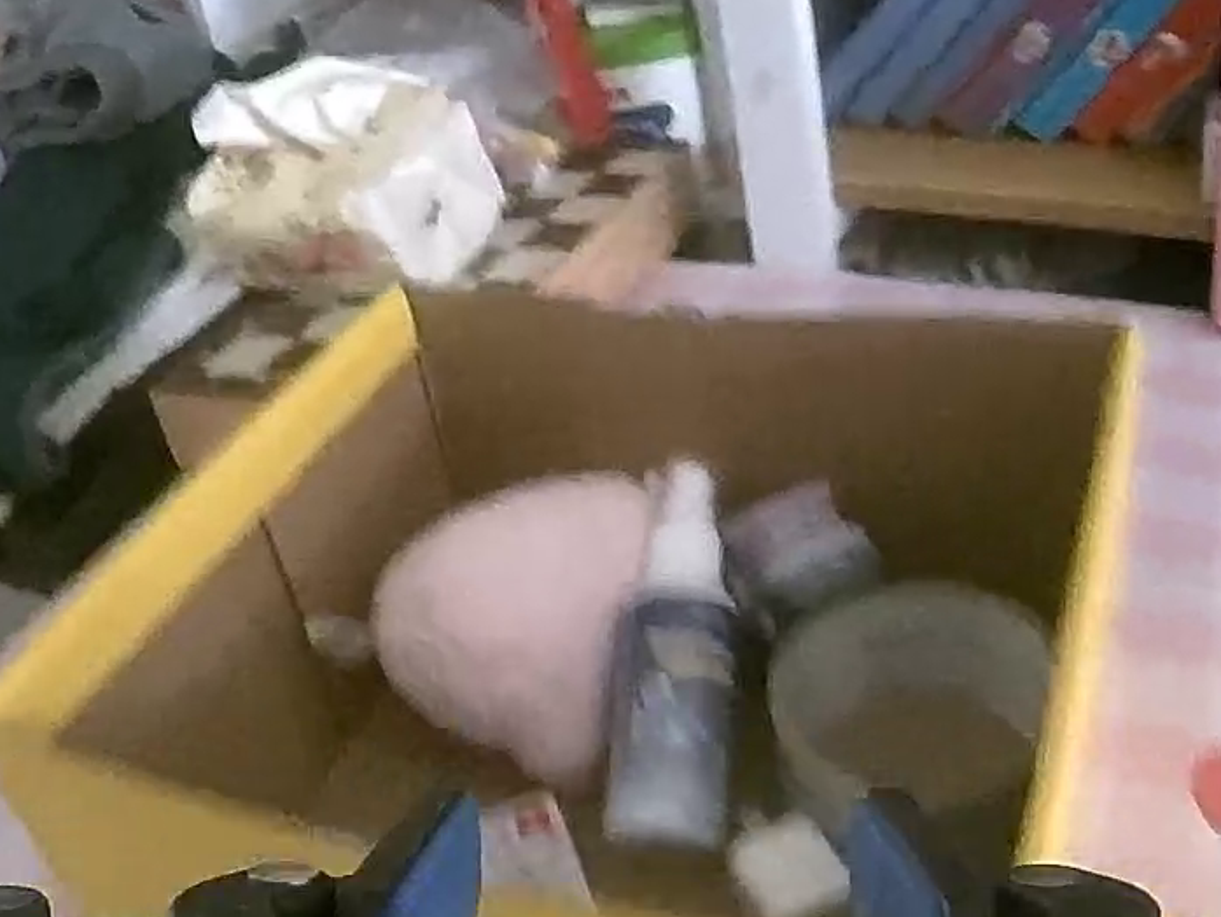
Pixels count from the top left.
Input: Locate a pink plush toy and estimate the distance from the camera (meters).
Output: x=506, y=618, 0.367 meters
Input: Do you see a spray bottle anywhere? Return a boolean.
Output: true
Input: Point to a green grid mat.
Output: I don't see any green grid mat in this image.
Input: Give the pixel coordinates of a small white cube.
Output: x=789, y=865
